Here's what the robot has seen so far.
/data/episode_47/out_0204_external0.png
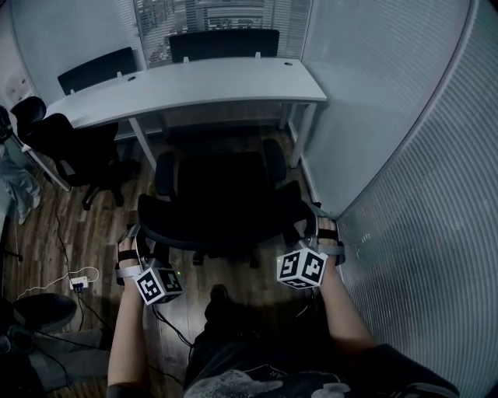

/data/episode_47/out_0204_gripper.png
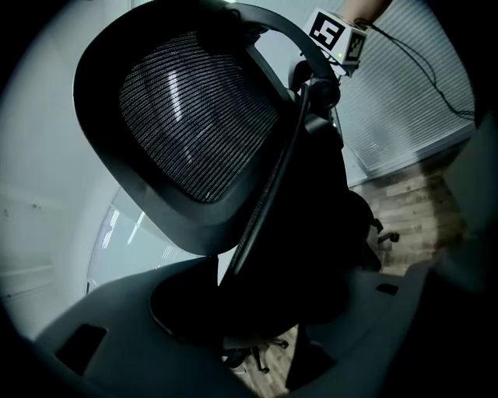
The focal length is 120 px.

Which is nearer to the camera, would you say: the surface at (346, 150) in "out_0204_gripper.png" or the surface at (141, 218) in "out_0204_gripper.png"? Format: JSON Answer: {"answer": "surface at (346, 150) in \"out_0204_gripper.png\""}
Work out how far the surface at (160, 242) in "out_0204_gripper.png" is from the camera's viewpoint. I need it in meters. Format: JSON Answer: {"answer_m": 1.186}
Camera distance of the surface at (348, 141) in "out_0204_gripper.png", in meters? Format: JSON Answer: {"answer_m": 0.650}
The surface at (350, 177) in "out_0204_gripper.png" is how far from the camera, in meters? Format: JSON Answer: {"answer_m": 0.874}
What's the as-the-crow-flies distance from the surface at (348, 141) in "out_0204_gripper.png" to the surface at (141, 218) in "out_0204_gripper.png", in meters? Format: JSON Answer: {"answer_m": 2.215}
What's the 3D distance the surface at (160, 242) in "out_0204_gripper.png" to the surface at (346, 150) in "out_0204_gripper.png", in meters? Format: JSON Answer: {"answer_m": 2.087}
